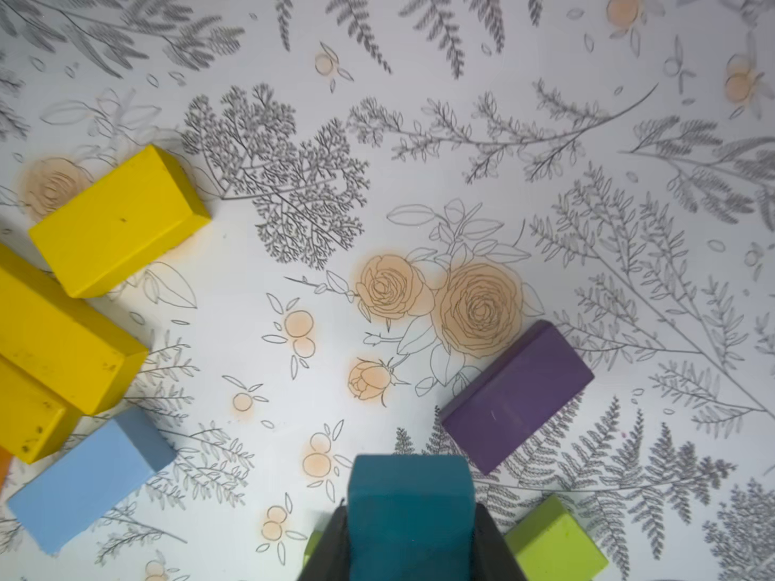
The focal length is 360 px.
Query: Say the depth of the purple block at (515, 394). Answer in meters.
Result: The depth of the purple block at (515, 394) is 0.147 m.
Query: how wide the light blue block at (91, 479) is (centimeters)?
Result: The light blue block at (91, 479) measures 2.8 cm across.
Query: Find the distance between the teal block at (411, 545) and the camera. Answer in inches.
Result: The camera is separated from the teal block at (411, 545) by 3.2 in.
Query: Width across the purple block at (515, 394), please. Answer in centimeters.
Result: The purple block at (515, 394) is approximately 3.1 cm in width.
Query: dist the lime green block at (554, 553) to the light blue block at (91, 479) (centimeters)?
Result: The estimated distance from the light blue block at (91, 479) to the lime green block at (554, 553) is 19.7 cm.
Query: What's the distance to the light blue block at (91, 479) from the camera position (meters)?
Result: The z-distance from the camera to the light blue block at (91, 479) is 0.149 m.
